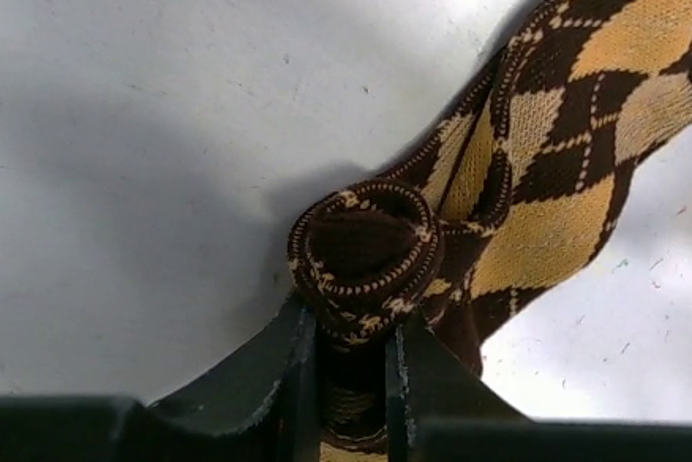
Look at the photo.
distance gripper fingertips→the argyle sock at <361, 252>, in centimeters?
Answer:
2.4 centimeters, roughly.
